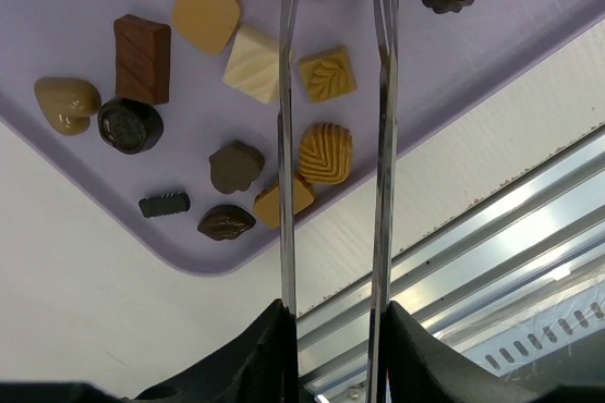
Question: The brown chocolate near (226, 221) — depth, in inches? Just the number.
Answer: 9.5

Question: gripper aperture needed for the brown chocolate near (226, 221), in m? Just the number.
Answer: 0.024

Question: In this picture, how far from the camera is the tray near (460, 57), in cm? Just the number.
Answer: 19.9

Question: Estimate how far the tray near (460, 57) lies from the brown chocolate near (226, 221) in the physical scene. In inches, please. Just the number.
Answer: 5.8

